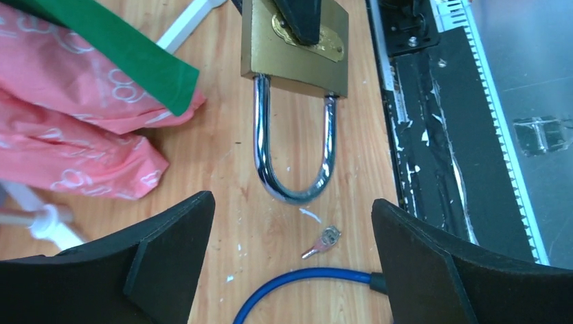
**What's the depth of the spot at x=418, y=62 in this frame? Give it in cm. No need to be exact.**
Its depth is about 40cm.

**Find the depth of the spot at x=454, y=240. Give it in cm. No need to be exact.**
It's 9cm away.

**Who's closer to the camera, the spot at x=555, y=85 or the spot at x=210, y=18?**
It looks like the spot at x=555, y=85 is nearer.

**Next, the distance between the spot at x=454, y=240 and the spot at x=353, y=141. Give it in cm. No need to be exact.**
I get 32cm.

